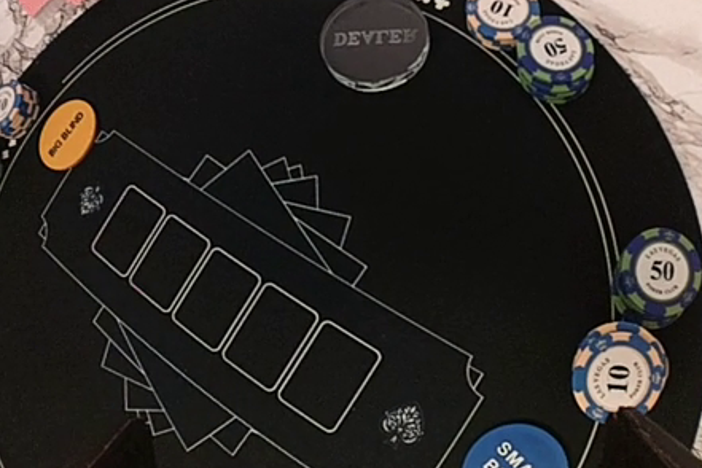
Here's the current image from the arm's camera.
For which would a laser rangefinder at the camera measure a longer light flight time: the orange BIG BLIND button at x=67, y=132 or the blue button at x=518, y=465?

the orange BIG BLIND button

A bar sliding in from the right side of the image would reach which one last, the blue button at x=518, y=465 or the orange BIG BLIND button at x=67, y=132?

the orange BIG BLIND button

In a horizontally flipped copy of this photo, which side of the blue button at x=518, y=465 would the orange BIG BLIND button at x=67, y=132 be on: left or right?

right

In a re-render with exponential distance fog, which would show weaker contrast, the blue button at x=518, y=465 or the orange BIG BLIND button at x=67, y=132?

the orange BIG BLIND button

